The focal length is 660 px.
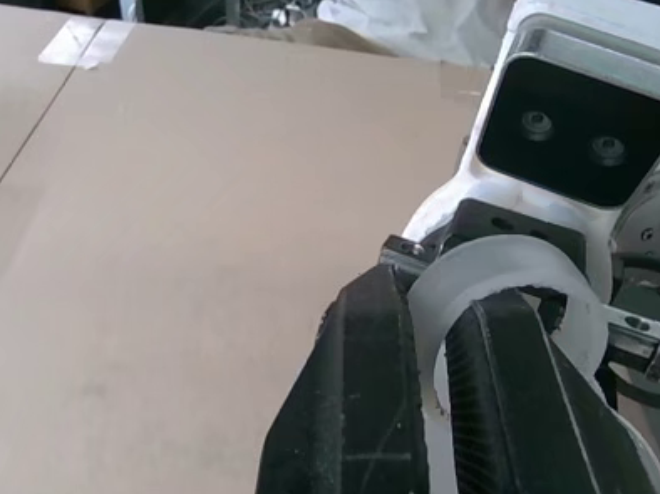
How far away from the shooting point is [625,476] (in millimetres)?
61

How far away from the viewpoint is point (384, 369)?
7.0cm

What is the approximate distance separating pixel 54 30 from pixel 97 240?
28.0 centimetres

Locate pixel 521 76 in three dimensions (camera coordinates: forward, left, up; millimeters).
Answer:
(135, -40, 36)

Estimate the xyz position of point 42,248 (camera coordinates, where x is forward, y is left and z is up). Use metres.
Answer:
(0.380, 0.161, -0.001)

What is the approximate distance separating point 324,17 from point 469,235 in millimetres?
869

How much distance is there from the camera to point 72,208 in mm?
408

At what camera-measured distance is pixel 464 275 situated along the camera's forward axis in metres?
0.103

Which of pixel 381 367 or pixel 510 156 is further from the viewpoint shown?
pixel 510 156

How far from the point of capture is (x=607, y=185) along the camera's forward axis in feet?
0.465

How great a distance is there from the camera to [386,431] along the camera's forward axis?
63 millimetres

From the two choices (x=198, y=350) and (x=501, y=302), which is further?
(x=198, y=350)

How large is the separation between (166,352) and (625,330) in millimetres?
241

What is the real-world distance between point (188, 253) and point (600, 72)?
296 millimetres

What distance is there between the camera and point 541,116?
0.139m

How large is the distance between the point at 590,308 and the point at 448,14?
2.890ft

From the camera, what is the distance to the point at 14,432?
29.2 cm

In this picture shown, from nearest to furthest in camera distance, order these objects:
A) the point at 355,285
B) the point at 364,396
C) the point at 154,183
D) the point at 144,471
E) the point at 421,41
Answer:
the point at 364,396, the point at 355,285, the point at 144,471, the point at 154,183, the point at 421,41

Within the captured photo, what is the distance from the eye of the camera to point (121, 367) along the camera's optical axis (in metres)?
0.324

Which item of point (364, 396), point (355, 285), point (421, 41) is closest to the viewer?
point (364, 396)

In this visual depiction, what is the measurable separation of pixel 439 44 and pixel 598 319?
0.857 metres

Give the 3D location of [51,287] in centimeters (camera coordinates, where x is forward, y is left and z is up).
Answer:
(35.9, 14.8, -2.1)

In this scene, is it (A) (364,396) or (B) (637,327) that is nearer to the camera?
(A) (364,396)
